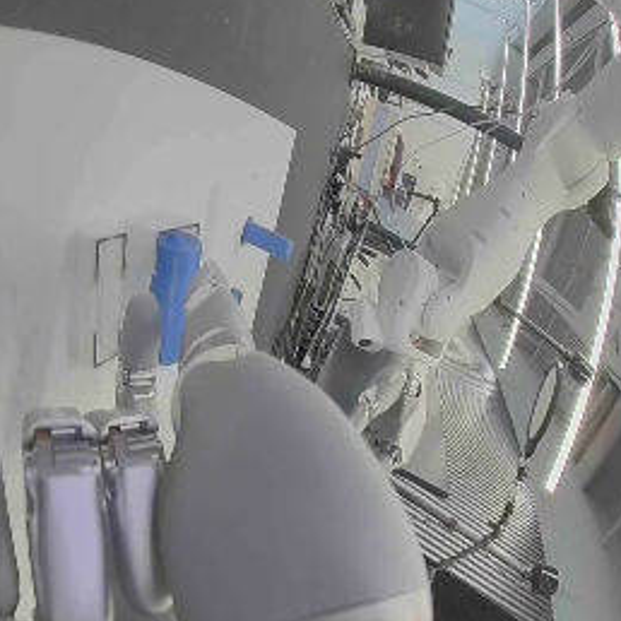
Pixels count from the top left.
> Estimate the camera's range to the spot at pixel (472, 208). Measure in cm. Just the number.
43.1
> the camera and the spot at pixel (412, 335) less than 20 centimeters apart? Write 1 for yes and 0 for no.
0
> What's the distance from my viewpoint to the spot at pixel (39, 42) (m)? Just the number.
0.072
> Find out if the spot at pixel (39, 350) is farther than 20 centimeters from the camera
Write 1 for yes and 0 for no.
0
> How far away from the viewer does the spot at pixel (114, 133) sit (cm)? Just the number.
11.8
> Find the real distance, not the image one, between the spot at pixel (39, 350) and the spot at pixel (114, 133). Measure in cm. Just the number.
8.5
